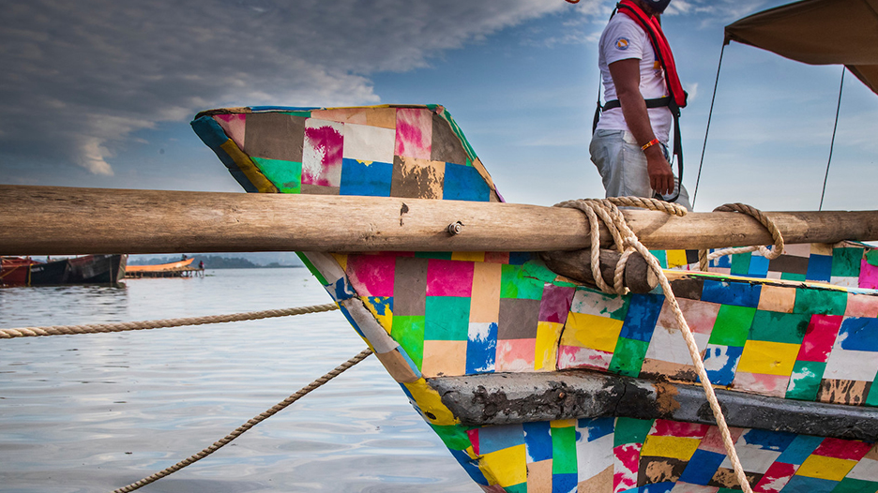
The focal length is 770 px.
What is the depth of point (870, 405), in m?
1.513
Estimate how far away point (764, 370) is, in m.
1.496
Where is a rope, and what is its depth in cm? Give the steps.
Position in the image: (708, 126)
Edges: (692, 206), (724, 42)
Size in pixels = sqrt((724 - 692)^2 + (206 - 42)^2) = 167 px
Actual size: about 99.3 cm
Distance = focal length * actual size / size in pixels = 770 * 99.3 / 167 = 457.9 cm
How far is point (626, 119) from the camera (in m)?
2.567
